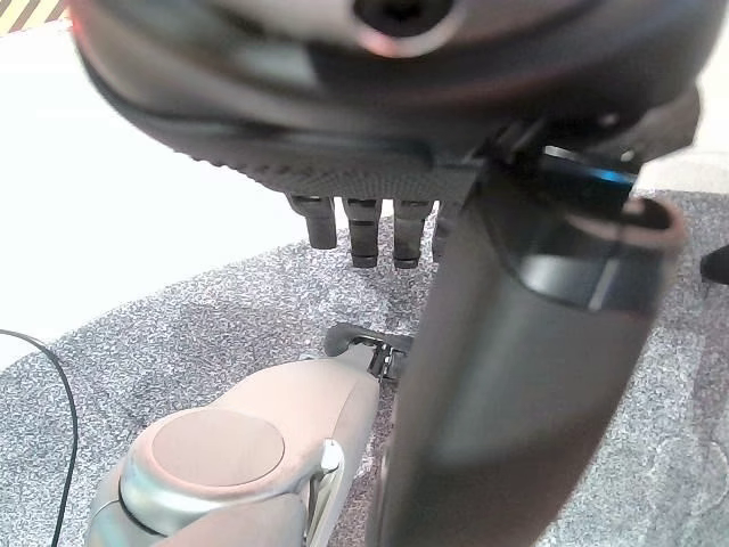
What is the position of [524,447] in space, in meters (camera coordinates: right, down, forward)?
(0.035, 0.039, 0.083)

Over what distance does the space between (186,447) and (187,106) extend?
147 millimetres

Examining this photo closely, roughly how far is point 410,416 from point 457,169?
2.57 inches

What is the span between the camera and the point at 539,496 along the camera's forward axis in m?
0.090

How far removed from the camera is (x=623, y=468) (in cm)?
49.3

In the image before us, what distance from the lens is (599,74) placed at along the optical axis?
0.198ft

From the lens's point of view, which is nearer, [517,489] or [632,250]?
[632,250]

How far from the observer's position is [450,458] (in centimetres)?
8.9

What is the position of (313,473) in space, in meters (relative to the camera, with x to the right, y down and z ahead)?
(-0.034, 0.096, 0.178)

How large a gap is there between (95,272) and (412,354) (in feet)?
1.882

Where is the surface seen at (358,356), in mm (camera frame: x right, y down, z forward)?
(-29, 91, 447)

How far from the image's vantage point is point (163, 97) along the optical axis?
62 millimetres

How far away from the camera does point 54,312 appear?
1.601 ft

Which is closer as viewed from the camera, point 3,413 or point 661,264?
point 661,264

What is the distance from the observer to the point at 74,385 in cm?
48.6

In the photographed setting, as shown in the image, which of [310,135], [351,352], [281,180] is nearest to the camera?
[310,135]

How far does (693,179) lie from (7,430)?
41.16 inches

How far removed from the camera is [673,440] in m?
0.496

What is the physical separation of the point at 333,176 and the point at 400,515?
10.1cm

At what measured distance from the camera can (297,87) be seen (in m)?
0.057

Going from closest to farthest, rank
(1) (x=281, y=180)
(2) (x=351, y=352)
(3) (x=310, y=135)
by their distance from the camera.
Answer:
(3) (x=310, y=135), (1) (x=281, y=180), (2) (x=351, y=352)

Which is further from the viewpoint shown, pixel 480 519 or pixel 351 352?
pixel 351 352

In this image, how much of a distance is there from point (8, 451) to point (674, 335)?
967 millimetres
